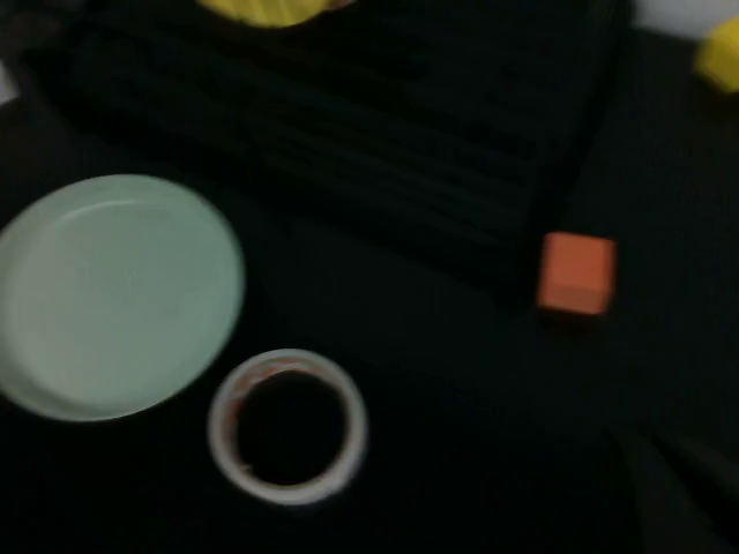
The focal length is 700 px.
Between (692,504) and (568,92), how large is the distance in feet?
1.617

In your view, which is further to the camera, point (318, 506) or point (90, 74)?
point (90, 74)

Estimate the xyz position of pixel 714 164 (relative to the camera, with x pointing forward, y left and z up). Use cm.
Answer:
(50.5, -24.8, 9.1)

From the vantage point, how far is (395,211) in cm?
49.3

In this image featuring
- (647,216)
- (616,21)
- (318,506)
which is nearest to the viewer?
(318,506)

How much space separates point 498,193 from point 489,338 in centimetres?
11.0

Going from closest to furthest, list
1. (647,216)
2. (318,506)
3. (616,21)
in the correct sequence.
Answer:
(318,506) → (647,216) → (616,21)

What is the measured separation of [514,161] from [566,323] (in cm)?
12.9

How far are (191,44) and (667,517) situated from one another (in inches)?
22.82

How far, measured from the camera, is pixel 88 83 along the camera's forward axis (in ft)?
1.876

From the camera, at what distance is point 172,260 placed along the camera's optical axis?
0.503m

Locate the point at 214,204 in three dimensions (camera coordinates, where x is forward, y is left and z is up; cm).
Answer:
(52.3, 11.4, 6.5)

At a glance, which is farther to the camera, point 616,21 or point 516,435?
point 616,21

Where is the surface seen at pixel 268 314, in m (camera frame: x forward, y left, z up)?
(0.475, 0.067, -0.015)

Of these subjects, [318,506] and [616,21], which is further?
[616,21]

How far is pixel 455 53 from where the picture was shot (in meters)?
0.561

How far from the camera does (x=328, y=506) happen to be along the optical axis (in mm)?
416

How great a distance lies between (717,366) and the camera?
43.6 centimetres

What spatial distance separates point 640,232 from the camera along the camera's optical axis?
0.484 m

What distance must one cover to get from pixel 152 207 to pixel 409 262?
19.7 centimetres

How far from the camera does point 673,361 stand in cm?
43.9

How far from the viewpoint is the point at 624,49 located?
561 mm

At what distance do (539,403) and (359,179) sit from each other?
0.669 feet
